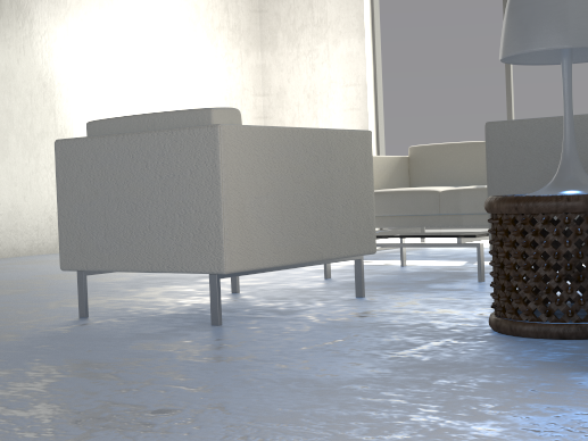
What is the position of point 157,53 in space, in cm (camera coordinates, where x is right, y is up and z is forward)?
(-114, 139, 848)

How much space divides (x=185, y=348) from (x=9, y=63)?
17.3 ft

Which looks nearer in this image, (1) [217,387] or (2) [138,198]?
(1) [217,387]

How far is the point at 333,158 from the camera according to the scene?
3.37m

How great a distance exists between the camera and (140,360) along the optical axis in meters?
2.42

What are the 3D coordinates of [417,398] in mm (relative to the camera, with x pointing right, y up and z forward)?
(227, -326, 1841)

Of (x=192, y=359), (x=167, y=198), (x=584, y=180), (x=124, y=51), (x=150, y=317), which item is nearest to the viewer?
(x=192, y=359)

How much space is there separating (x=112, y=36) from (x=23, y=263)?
7.64 ft

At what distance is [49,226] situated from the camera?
7.60 metres

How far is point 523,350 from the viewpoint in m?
2.30

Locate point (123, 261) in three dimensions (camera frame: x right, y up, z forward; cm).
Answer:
(-54, -13, 321)

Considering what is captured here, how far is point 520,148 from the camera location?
3206mm

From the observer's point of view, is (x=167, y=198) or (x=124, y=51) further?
(x=124, y=51)

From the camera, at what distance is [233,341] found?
105 inches

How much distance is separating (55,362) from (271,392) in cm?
73

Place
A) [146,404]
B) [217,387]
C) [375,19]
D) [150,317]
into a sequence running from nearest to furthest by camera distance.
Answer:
1. [146,404]
2. [217,387]
3. [150,317]
4. [375,19]

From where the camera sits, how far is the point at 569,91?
2.60 m

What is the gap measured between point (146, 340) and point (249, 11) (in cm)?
704

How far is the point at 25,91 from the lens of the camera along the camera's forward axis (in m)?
7.44

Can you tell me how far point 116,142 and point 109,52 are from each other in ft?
16.6

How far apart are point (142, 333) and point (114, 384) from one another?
78 cm

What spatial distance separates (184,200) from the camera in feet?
9.95

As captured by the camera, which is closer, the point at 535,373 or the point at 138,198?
the point at 535,373
